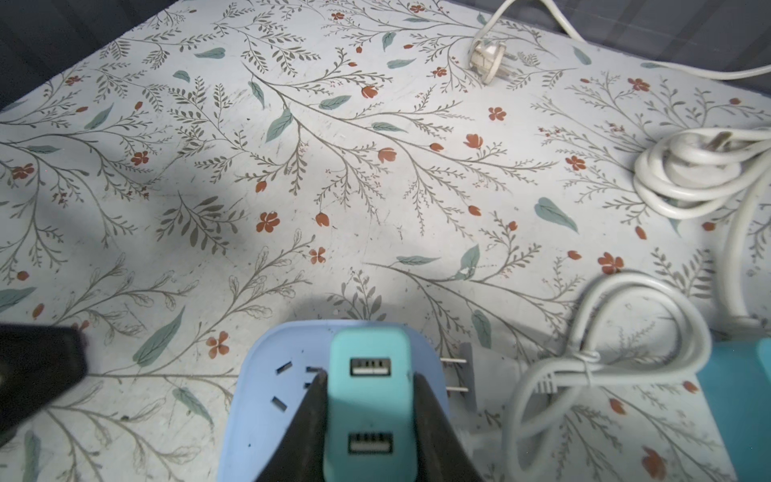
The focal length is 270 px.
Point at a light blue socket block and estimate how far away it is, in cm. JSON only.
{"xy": [370, 402], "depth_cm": 7.8}
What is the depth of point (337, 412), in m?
0.08
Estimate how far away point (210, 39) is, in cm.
29.4
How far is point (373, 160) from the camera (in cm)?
22.0
